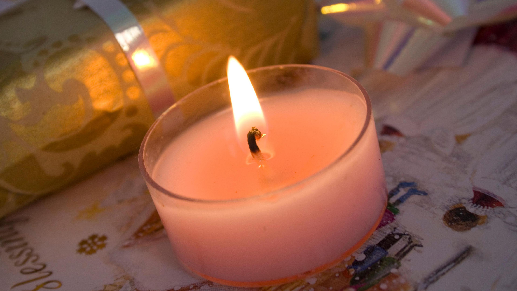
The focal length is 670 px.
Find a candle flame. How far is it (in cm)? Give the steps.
Pixel: (244, 102)
Opposite edges: (231, 55), (247, 147)
Apparent span = √((247 − 231)² + (147 − 55)²) = 93 px
Real span ≈ 1.6 cm
Depth = focal length × real span / apparent span = 670 × 1.6 / 93 = 11.5 cm
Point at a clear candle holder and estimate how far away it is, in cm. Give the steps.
Pixel: (277, 214)
Opposite edges: (159, 214), (382, 174)
Apparent span = √((382 − 159)² + (214 − 174)²) = 227 px
Real span ≈ 3.6 cm
Depth = focal length × real span / apparent span = 670 × 3.6 / 227 = 10.6 cm
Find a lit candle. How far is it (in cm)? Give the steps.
Pixel: (266, 175)
Opposite edges: (156, 208), (376, 142)
Apparent span = √((376 − 156)² + (208 − 142)²) = 230 px
Real span ≈ 3.8 cm
Depth = focal length × real span / apparent span = 670 × 3.8 / 230 = 11.1 cm
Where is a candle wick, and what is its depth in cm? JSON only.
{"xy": [254, 145], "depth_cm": 10.7}
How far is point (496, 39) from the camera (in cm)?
15.7
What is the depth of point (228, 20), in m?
0.150
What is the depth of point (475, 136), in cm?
13.0
